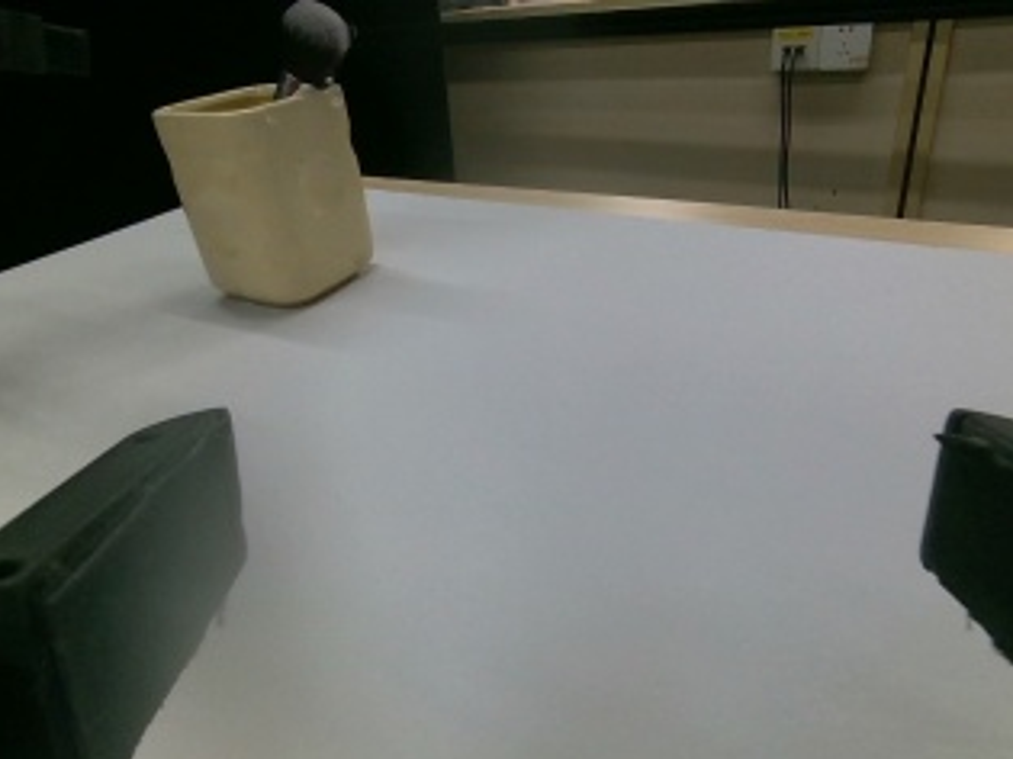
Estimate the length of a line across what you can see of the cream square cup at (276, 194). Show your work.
True span ≈ 9.6 cm
Edge pixels: (189, 215), (358, 175)
Span in the image = √((358 − 189)² + (215 − 175)²) = 174 px
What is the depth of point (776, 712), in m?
0.162
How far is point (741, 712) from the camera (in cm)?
16.3
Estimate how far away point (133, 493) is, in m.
0.068
